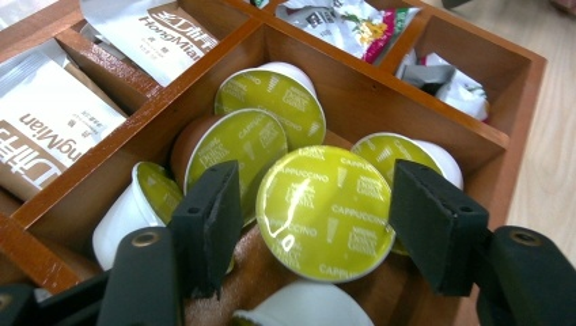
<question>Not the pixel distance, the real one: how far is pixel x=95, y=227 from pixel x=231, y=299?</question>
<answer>about 5.9 cm</answer>
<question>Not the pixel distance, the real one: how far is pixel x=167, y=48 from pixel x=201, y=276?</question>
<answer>about 11.0 cm</answer>
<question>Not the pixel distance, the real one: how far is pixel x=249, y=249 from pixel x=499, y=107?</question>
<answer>about 14.2 cm</answer>
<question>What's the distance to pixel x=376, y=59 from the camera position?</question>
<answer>about 15.6 cm</answer>
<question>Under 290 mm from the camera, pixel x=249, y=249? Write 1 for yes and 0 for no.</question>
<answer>1</answer>
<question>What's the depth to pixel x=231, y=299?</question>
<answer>about 12.2 cm</answer>
